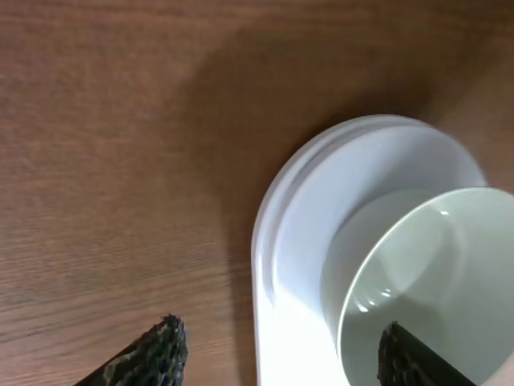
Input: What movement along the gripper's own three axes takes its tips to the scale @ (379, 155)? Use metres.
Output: 0.047 metres to the right, then 0.012 metres up, then 0.116 metres forward
